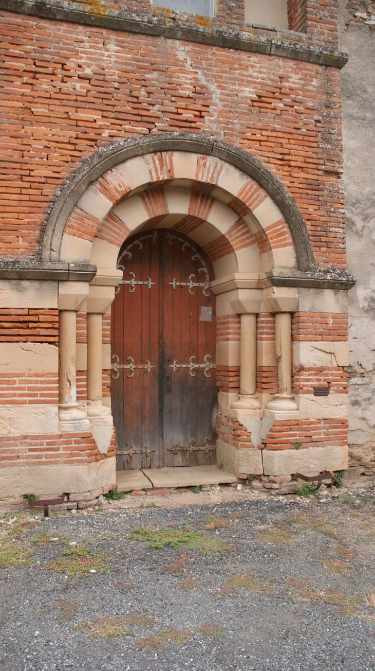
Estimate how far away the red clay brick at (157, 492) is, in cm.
516.4
